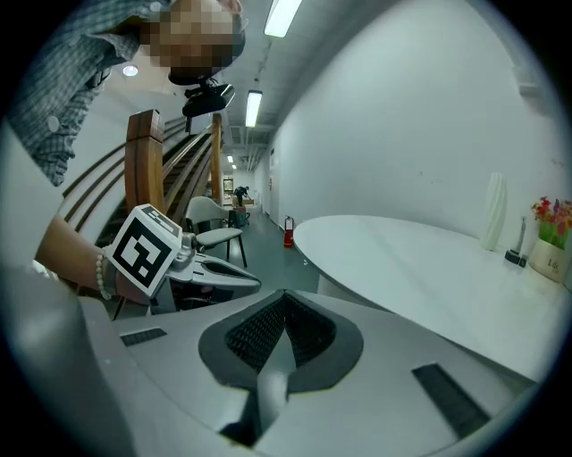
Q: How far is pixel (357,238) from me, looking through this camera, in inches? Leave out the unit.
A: 10.9
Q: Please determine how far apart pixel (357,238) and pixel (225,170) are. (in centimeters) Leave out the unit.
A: 515.8
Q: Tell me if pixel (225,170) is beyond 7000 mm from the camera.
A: nope
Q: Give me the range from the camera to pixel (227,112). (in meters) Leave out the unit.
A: 2.161
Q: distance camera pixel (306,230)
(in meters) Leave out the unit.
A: 0.330
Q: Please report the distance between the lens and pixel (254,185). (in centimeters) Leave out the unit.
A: 478.3
